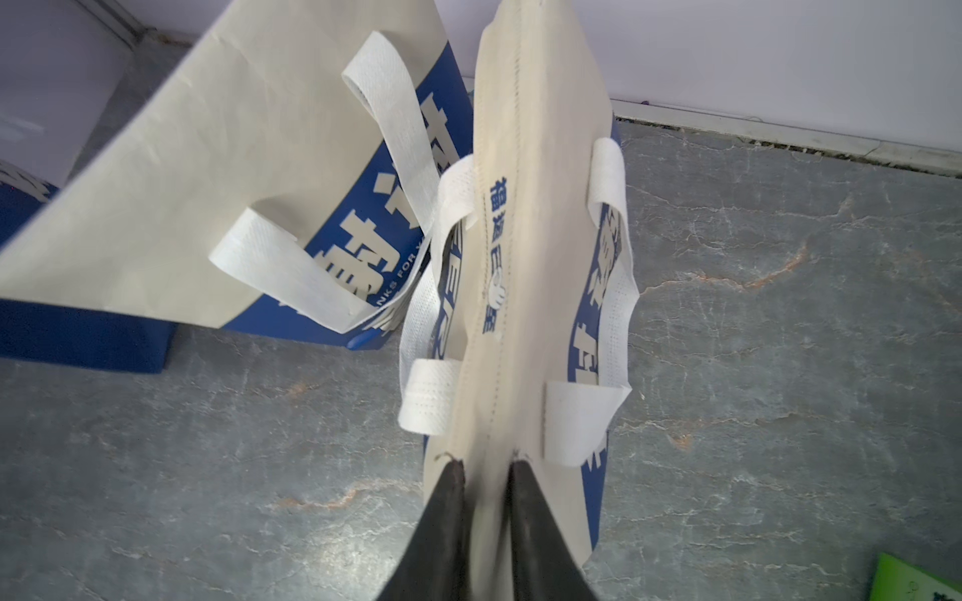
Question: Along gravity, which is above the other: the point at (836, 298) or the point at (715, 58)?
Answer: the point at (715, 58)

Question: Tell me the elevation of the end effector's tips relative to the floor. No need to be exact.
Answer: approx. 242 millimeters

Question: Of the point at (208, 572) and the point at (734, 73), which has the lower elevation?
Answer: the point at (208, 572)

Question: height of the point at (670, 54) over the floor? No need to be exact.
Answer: approx. 50 millimeters

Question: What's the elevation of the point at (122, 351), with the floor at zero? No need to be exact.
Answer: approx. 46 millimeters

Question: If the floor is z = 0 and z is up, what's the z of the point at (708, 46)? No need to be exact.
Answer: approx. 63 millimeters

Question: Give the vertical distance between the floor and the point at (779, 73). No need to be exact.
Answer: approx. 50 millimeters

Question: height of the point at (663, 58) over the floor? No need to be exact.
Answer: approx. 45 millimeters

